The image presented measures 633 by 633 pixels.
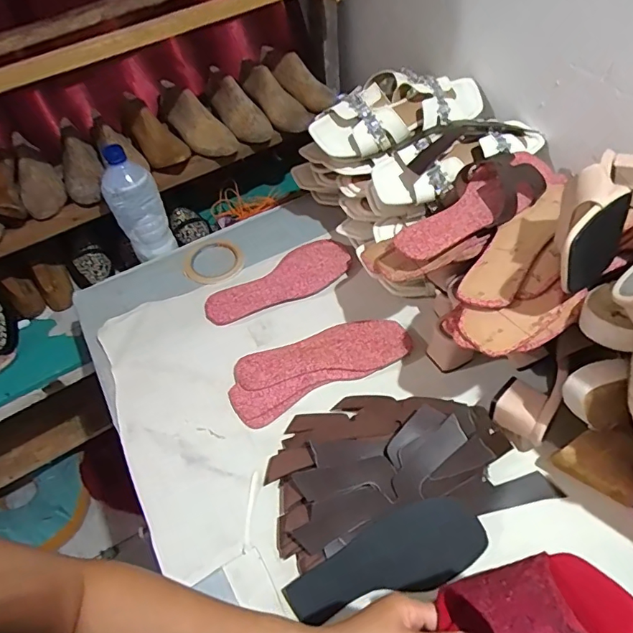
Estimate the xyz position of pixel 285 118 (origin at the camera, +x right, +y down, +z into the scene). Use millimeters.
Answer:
(-65, -410, 995)

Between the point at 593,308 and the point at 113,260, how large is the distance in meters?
0.942

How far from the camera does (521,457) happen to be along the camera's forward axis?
569 mm

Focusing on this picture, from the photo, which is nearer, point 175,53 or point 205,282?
point 205,282

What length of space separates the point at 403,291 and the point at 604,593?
48.3 cm

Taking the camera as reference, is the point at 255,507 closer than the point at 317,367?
Yes

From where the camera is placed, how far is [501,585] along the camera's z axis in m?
0.343

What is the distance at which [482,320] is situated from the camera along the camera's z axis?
50.2 cm

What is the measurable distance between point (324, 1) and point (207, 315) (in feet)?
2.101

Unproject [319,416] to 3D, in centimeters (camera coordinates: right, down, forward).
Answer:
(0.3, 12.8, 61.4)

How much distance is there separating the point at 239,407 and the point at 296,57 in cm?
77.2

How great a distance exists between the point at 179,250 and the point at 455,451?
1.896 feet

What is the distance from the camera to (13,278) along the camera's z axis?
0.955 metres

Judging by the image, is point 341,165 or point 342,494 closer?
point 342,494

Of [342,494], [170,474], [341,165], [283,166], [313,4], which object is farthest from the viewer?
[283,166]

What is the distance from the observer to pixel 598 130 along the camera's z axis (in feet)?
2.057

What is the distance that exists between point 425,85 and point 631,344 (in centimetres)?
48.2

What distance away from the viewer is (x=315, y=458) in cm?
55.1

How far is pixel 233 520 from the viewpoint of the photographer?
21.74 inches

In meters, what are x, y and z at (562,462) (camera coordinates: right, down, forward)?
(0.271, 0.161, 0.530)

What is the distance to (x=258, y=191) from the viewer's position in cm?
117.5

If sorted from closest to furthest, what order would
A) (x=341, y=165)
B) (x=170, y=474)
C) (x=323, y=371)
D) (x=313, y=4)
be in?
(x=170, y=474)
(x=323, y=371)
(x=341, y=165)
(x=313, y=4)

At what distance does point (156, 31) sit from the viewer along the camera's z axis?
71.0 centimetres
